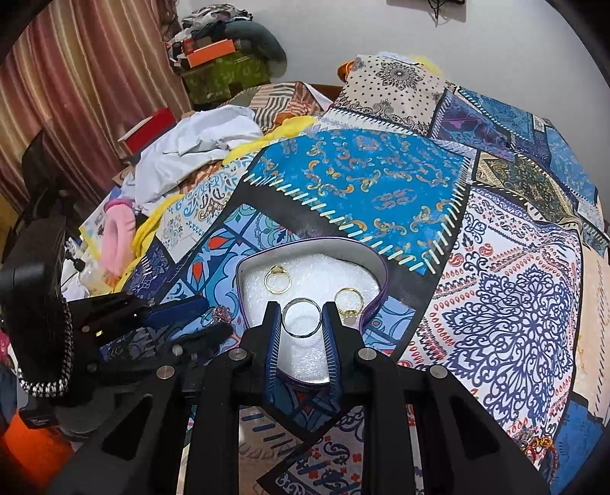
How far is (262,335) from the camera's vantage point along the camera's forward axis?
9.3 cm

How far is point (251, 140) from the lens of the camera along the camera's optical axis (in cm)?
61.3

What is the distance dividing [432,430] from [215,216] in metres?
0.269

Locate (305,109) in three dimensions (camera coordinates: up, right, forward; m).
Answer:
(0.546, 0.033, 0.783)

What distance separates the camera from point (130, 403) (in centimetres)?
4.8

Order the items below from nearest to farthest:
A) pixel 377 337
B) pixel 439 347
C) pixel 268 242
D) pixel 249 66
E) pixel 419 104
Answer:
1. pixel 439 347
2. pixel 377 337
3. pixel 268 242
4. pixel 419 104
5. pixel 249 66

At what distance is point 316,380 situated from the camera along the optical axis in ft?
0.369

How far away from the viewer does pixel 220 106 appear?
834mm

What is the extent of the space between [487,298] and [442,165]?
0.647ft

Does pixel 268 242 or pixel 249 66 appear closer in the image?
pixel 268 242

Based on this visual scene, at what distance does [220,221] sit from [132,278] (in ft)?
0.586

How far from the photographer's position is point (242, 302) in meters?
0.144

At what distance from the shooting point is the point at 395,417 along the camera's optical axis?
4.8 centimetres

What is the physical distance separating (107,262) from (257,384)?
61.9 centimetres

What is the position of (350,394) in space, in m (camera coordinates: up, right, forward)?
(-0.046, 0.017, 0.064)

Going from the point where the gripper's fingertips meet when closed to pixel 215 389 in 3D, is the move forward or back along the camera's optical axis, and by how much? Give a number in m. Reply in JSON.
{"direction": "back", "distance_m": 0.069}

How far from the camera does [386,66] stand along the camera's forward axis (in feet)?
1.278

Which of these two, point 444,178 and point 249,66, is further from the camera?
point 249,66

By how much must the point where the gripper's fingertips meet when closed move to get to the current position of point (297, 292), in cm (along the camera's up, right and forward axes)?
(1.0, -0.1, 2.8)

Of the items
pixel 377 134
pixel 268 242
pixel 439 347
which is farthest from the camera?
pixel 377 134

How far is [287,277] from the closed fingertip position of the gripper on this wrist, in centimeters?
4.1

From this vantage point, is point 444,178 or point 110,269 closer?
point 444,178

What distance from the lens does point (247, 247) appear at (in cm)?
20.7

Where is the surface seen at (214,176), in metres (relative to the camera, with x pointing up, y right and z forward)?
(0.095, -0.103, 0.273)

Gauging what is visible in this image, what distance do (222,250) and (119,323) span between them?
0.114 metres

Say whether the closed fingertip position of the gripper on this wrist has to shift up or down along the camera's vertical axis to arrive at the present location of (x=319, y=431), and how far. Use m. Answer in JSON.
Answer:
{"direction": "down", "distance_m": 0.062}
